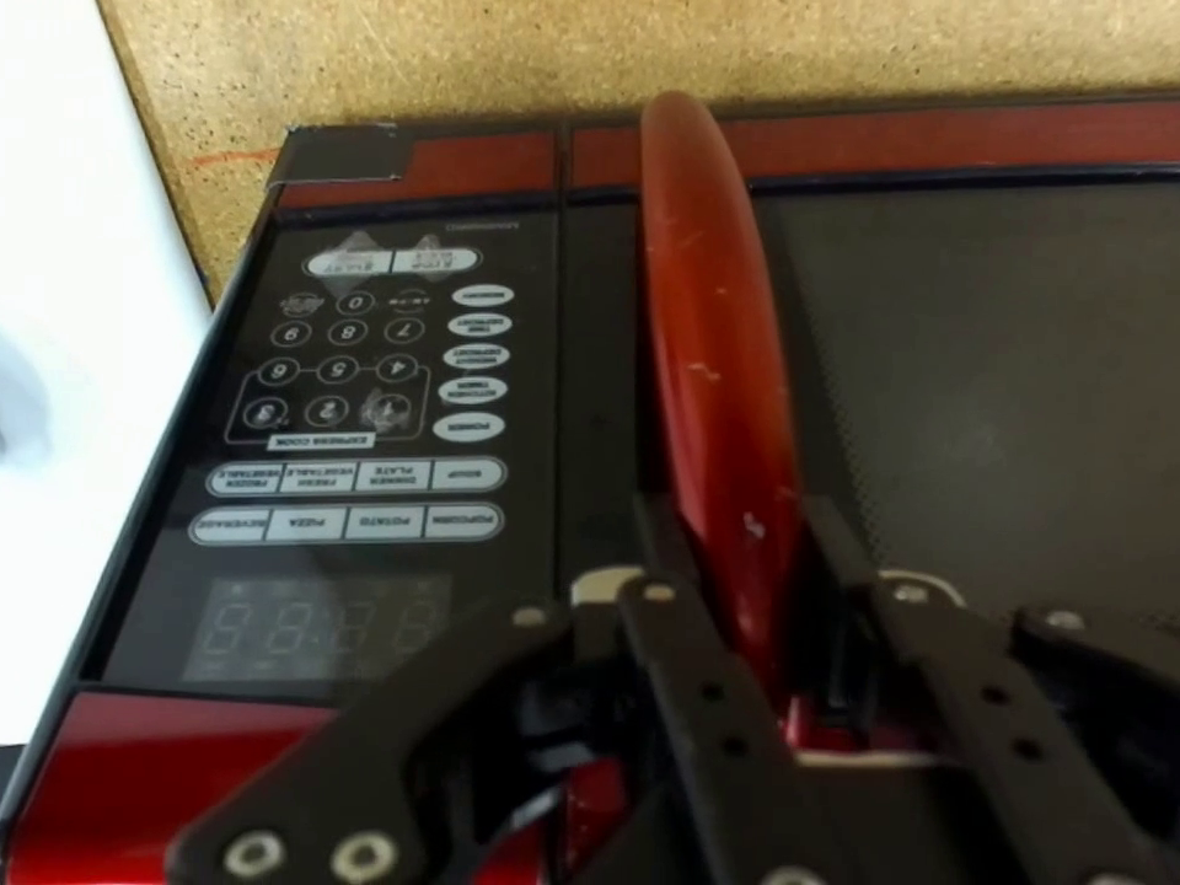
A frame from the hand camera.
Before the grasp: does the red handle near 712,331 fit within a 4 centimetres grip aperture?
Yes.
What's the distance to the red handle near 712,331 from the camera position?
Looks like 17.2 centimetres.
